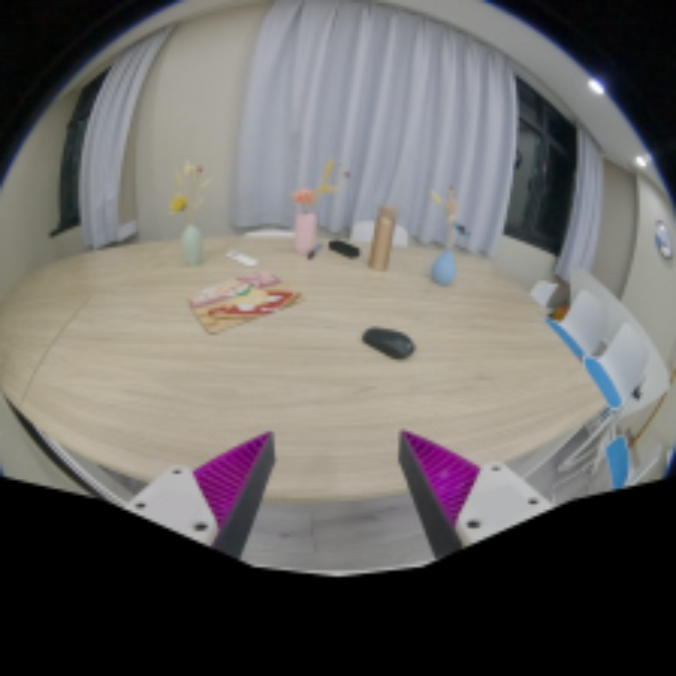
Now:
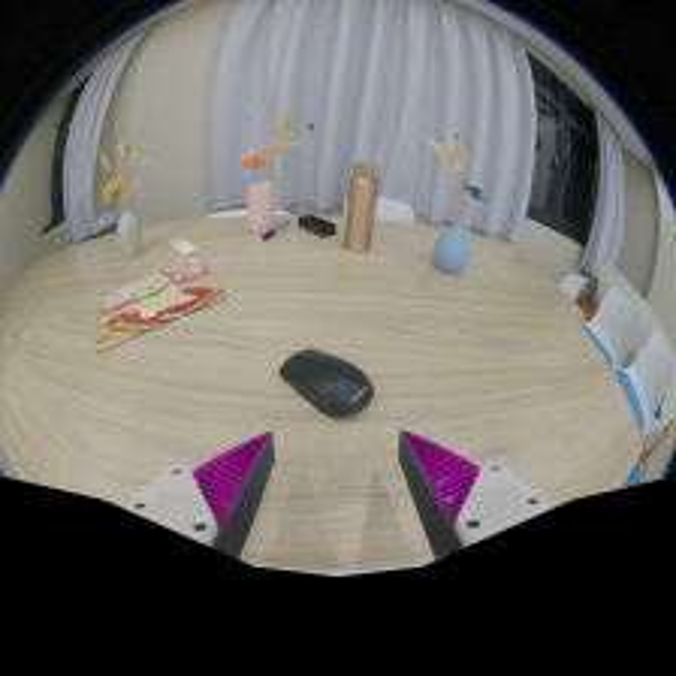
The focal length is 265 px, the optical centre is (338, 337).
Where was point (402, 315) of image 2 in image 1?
[418, 311]
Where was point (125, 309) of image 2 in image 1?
[220, 303]
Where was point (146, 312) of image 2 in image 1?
[244, 306]
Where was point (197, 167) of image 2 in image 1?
[223, 187]
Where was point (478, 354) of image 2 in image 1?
[466, 333]
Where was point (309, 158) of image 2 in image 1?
hidden
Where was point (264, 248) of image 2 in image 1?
[310, 265]
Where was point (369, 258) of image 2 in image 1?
[387, 274]
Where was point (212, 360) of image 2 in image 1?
[316, 334]
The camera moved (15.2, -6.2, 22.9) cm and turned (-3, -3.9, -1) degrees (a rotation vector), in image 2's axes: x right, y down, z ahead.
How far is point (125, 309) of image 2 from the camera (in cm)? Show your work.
In image 1: (220, 303)
Lens distortion: too large to triangulate
Depth: about 36.2 cm
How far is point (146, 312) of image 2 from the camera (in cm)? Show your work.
In image 1: (244, 306)
Lens distortion: too large to triangulate
Depth: about 36.3 cm
